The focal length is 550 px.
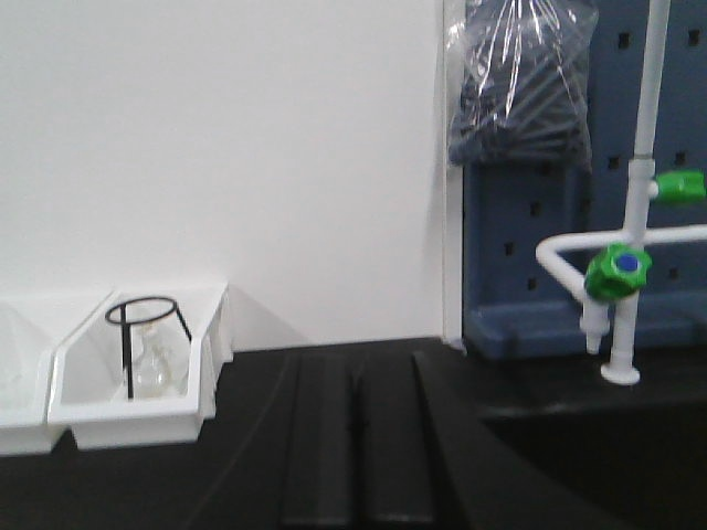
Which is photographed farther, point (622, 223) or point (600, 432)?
point (622, 223)

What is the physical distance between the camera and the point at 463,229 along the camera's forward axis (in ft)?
2.503

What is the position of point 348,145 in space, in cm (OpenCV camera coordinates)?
(-0.6, -13.7, 73.6)

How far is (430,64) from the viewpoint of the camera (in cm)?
71.4

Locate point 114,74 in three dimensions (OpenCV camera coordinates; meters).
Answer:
(-0.297, -0.215, 0.687)

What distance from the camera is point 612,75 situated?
700mm

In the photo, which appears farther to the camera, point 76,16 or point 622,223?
point 622,223

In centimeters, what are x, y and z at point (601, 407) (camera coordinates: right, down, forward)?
(28.8, 18.7, 63.8)

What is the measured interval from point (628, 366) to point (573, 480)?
154mm

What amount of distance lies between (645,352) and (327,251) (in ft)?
1.475

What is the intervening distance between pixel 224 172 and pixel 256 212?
68 millimetres

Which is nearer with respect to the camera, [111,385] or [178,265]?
[111,385]

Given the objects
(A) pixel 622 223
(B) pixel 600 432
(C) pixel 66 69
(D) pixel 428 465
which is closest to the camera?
(D) pixel 428 465

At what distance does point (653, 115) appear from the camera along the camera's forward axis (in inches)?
23.05

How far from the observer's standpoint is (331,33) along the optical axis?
69.3cm

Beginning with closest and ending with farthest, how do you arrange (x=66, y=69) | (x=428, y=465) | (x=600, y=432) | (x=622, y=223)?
(x=428, y=465)
(x=600, y=432)
(x=66, y=69)
(x=622, y=223)

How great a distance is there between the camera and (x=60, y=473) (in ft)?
1.885

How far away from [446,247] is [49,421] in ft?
1.717

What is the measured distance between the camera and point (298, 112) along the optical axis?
2.358 feet

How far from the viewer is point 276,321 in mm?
806

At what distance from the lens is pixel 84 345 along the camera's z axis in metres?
0.644

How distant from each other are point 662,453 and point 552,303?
0.740 feet

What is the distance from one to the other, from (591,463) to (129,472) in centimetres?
51.7
